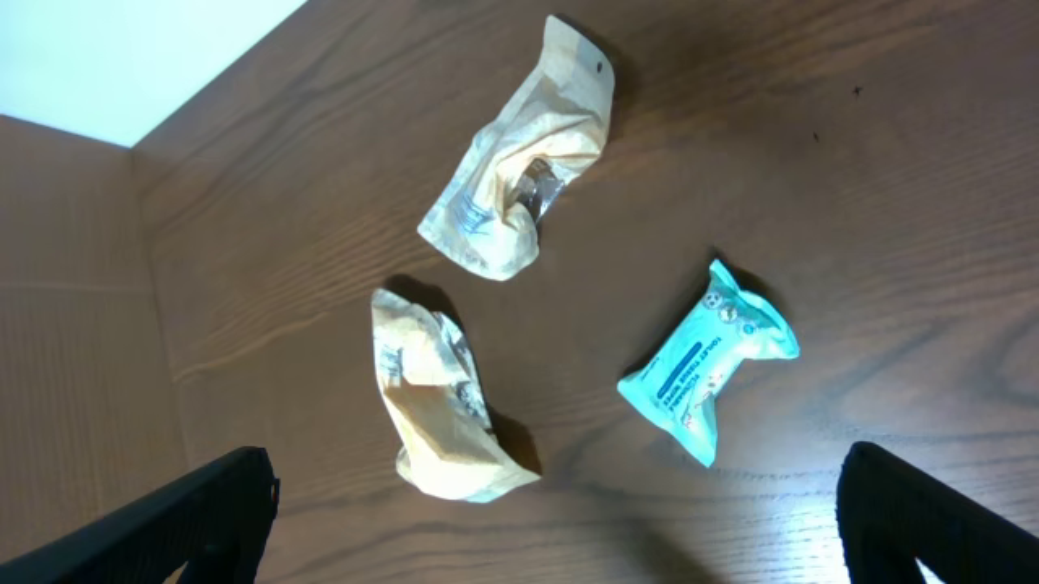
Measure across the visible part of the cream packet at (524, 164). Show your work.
Actual span ≈ 20.4 cm
Endpoints: (463, 264), (597, 48)
Apparent span = √((597 - 463)² + (264 - 48)²) = 254 px
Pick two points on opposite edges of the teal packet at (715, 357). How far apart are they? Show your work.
Actual span ≈ 11.3 cm
Endpoints: (660, 427), (763, 298)
Apparent span = √((763 - 660)² + (427 - 298)²) = 165 px
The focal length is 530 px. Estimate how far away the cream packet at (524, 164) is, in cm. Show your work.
Distance = focal length · actual span / apparent span = 530 · 20.4 / 254 = 42.6 cm
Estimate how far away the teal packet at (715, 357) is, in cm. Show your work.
Distance = focal length · actual span / apparent span = 530 · 11.3 / 165 = 36.3 cm
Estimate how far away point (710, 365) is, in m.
0.350
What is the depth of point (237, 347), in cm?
63.0
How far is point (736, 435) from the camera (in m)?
0.384
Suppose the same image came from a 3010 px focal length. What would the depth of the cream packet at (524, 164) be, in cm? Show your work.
Distance = focal length · actual span / apparent span = 3010 · 20.4 / 254 = 241.7 cm
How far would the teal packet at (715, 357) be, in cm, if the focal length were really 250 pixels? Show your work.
Distance = focal length · actual span / apparent span = 250 · 11.3 / 165 = 17.1 cm
